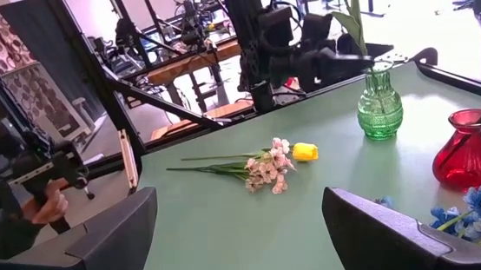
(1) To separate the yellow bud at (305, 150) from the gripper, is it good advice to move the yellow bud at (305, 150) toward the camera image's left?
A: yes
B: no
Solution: B
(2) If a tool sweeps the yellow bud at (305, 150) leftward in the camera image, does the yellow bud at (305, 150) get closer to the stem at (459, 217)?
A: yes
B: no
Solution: B
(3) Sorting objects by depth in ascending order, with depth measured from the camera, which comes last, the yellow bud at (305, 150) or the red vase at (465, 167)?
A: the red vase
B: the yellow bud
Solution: B
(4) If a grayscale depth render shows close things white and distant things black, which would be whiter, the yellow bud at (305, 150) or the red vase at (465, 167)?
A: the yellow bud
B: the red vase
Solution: B
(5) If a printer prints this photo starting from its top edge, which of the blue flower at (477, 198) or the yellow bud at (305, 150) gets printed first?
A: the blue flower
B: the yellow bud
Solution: B
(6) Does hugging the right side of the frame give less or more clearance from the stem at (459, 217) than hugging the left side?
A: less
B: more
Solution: A
